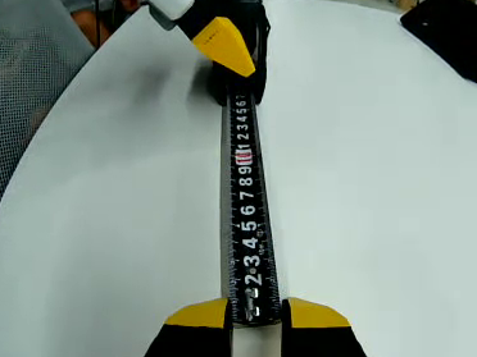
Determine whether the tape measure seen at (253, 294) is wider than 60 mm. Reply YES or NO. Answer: NO.
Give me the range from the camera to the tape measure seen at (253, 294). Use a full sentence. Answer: The camera sees the tape measure seen at (253, 294) at a depth of 113 mm.
